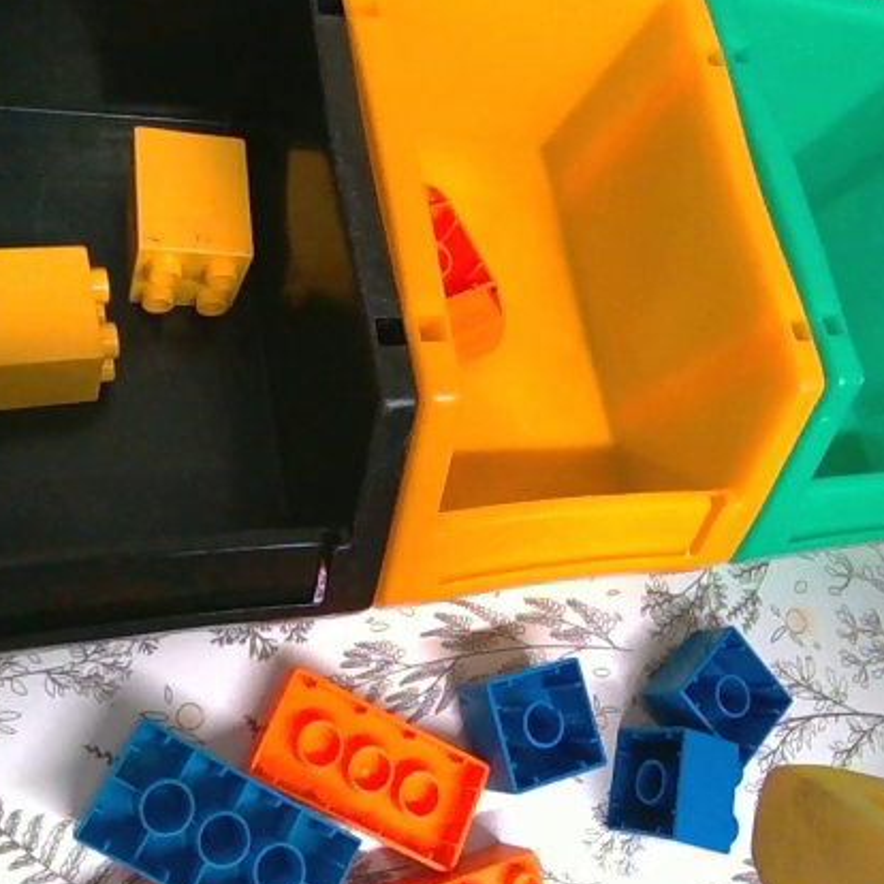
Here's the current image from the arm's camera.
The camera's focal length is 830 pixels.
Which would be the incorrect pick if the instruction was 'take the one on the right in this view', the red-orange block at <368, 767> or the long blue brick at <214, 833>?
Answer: the long blue brick
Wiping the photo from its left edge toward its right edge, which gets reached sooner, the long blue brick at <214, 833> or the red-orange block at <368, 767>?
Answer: the long blue brick
